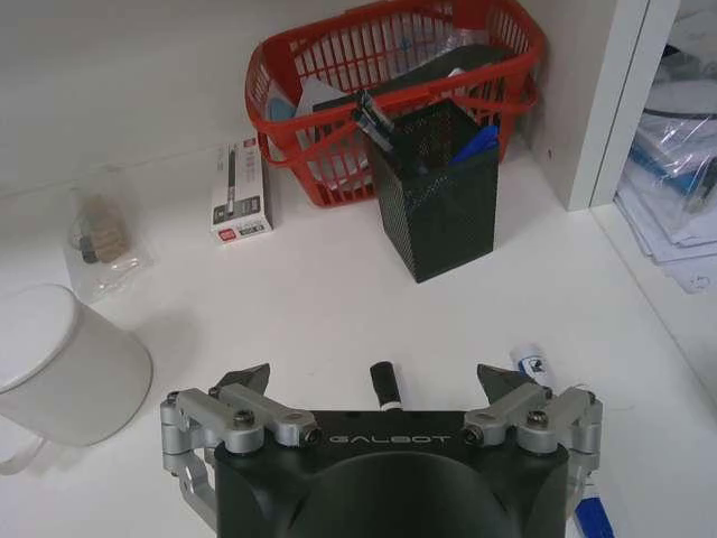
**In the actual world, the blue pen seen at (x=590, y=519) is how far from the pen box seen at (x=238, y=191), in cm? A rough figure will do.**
About 40 cm

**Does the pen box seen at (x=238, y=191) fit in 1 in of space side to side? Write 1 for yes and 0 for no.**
0

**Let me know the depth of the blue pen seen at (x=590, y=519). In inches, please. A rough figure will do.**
About 9 in

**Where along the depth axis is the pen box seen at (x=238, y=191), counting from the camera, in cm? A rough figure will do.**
About 46 cm

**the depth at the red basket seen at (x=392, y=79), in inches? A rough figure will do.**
About 19 in

